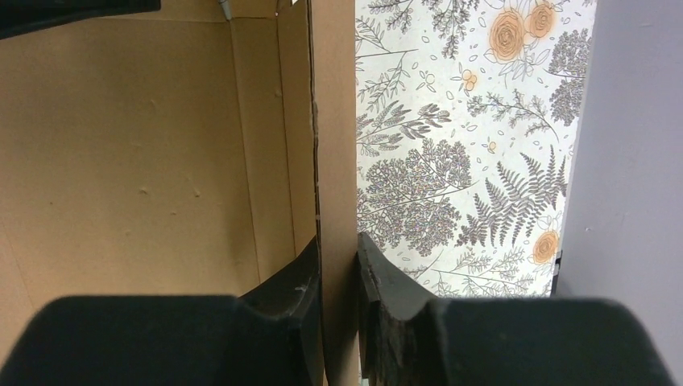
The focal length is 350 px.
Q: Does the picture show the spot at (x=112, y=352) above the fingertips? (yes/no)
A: No.
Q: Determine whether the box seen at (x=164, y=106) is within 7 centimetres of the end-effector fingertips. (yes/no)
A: No.
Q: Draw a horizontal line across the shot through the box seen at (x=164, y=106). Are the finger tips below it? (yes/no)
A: Yes.
